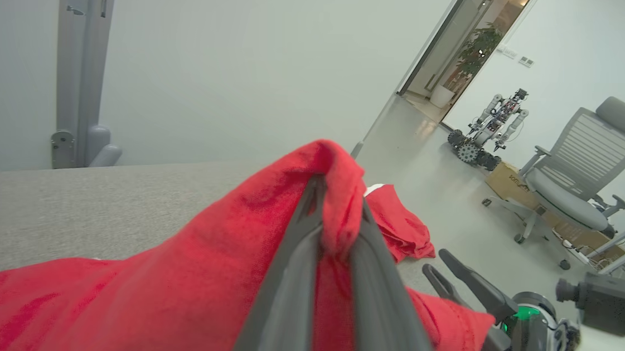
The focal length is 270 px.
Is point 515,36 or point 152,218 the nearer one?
point 152,218

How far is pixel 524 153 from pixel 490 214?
46.40 inches

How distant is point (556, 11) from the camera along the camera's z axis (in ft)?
7.92

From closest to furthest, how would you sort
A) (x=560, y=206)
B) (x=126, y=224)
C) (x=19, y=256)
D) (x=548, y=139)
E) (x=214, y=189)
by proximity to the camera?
(x=19, y=256)
(x=126, y=224)
(x=214, y=189)
(x=560, y=206)
(x=548, y=139)

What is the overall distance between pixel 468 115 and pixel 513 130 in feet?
1.68

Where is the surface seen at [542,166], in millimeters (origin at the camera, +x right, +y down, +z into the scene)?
(1608, -59, 1803)

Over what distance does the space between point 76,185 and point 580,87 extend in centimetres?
349.4

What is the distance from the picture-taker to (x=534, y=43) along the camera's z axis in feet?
8.37

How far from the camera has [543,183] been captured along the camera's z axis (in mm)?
1616

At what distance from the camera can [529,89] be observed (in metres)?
2.58

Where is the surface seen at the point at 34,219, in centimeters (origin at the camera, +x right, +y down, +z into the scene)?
(-25.0, 4.0, 24.3)

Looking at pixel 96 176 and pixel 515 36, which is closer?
pixel 96 176

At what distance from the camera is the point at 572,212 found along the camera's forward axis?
1.50m

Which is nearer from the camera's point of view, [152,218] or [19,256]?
[19,256]

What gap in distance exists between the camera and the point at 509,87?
271.9cm

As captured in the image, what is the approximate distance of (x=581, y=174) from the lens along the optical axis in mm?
1657

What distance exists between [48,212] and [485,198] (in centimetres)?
250.6

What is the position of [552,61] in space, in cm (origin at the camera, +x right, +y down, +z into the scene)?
(232.9, -111.4, 244.9)

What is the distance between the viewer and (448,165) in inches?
96.16

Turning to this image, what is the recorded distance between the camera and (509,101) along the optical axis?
2570 millimetres

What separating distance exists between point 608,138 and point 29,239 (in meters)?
2.50

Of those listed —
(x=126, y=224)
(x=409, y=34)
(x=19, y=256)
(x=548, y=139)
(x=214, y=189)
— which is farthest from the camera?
(x=548, y=139)

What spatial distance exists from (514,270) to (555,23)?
256.9cm
